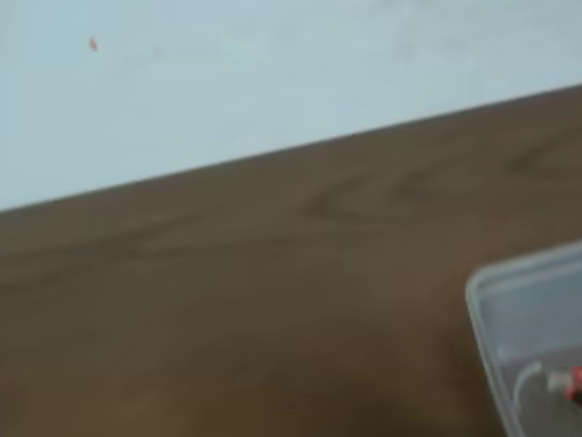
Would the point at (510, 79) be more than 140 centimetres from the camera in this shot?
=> no
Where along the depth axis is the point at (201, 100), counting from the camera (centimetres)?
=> 67.4 centimetres
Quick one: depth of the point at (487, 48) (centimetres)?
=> 63.4 centimetres
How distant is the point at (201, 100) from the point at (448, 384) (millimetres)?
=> 364 millimetres
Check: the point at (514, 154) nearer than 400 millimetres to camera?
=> no
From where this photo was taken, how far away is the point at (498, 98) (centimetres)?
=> 67.5 centimetres
